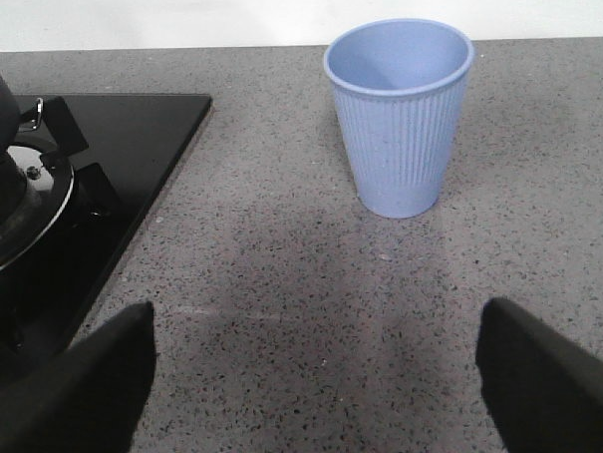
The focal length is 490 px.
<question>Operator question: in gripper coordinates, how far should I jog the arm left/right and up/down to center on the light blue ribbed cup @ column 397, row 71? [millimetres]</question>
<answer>right 51 millimetres, then up 40 millimetres</answer>
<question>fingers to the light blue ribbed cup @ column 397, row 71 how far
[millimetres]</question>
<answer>roughly 234 millimetres</answer>
